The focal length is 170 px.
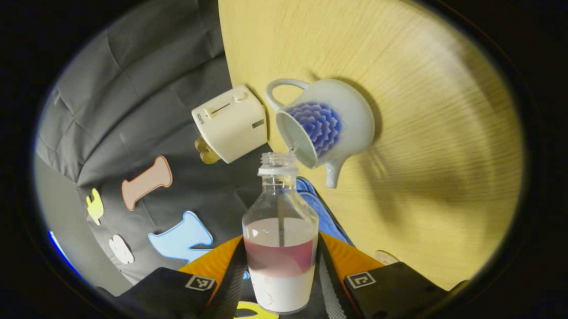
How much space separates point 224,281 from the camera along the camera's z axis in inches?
2.66

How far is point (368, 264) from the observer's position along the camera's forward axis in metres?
0.080

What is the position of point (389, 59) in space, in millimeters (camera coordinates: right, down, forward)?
(84, -90, 86)

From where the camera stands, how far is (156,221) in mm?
467

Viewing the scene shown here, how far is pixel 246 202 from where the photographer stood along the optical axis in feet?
1.745

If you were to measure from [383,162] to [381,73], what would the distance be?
112 millimetres

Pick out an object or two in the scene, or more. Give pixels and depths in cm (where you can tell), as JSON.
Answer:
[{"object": "teapot", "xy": [326, 124]}, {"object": "water bottle", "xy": [279, 234]}, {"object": "toaster", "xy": [230, 124], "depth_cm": 36.1}]

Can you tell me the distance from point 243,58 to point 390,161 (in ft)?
1.265

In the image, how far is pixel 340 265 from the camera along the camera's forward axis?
85 mm

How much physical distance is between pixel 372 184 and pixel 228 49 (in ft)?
1.638

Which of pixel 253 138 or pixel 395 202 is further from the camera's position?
pixel 253 138

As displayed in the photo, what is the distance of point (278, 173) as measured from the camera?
0.120 metres

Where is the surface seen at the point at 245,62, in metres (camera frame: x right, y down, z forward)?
(-0.090, -0.266, 0.321)

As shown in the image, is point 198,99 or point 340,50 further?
point 198,99

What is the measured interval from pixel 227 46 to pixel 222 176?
0.479 meters

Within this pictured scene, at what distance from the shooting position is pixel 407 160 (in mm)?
132

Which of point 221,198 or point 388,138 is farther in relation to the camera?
point 221,198

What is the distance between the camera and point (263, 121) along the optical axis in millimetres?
419
